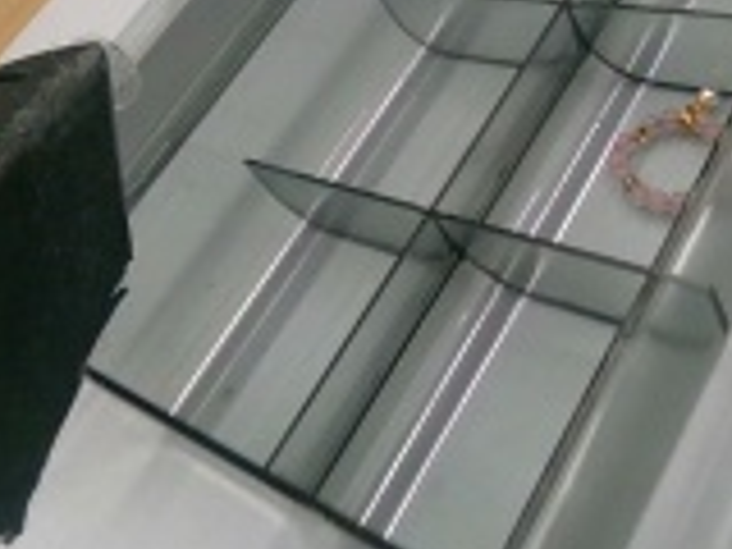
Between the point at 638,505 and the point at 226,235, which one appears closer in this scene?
the point at 638,505

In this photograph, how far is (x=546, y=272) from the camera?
193mm

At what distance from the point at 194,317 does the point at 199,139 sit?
0.043 m

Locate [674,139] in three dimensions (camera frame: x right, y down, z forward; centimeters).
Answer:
(6.7, -2.9, 21.0)

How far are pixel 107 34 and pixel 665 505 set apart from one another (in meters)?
0.271

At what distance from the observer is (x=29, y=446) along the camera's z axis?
3.44 inches

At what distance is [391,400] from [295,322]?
0.135 feet

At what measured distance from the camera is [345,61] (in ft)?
0.831

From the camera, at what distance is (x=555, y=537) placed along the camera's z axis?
0.140m

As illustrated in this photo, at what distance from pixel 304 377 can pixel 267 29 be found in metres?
0.082

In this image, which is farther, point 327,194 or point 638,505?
point 327,194

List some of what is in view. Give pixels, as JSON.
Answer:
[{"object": "ring", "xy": [661, 157]}]

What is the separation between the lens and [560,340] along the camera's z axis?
198 mm

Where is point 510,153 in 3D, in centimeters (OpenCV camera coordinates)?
(3.2, -2.7, 22.0)

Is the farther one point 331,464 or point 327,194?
point 327,194

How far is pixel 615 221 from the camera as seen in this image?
207mm

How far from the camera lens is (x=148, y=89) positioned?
0.325 metres

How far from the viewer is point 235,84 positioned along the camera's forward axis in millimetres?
232
